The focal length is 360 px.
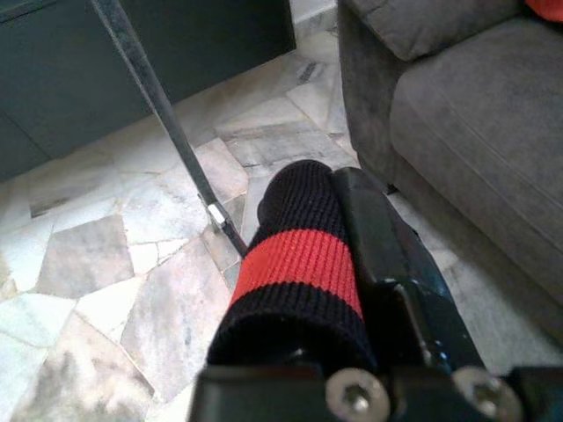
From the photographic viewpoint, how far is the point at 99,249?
1005 mm

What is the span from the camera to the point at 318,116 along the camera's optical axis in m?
1.17

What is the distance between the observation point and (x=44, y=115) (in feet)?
2.85

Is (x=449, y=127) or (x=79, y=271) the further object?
(x=79, y=271)

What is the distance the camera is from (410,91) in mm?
579

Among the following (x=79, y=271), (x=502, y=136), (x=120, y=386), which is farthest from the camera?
(x=79, y=271)

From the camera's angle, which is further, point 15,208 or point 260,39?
point 15,208

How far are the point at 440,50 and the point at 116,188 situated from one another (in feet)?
3.28

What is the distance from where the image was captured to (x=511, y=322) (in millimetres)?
705

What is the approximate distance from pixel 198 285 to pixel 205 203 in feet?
1.16

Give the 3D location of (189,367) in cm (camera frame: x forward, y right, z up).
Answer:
(76.7, -20.2, -35.1)

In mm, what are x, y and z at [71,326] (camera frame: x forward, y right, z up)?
(877, -525, -301)

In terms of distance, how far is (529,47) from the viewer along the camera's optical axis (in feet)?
1.65

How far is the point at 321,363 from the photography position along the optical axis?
0.238ft

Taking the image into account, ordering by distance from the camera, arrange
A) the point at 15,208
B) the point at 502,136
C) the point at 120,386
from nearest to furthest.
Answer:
the point at 502,136 → the point at 120,386 → the point at 15,208

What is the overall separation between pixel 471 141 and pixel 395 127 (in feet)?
0.52

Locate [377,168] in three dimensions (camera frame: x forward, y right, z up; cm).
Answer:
(86.0, 23.2, 9.2)

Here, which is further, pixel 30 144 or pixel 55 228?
pixel 55 228

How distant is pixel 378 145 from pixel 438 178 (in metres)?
0.21

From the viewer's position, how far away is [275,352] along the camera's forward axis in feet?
0.24

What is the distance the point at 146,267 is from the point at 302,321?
953 millimetres

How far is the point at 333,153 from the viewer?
3.481 feet

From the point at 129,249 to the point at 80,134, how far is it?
1.088 ft
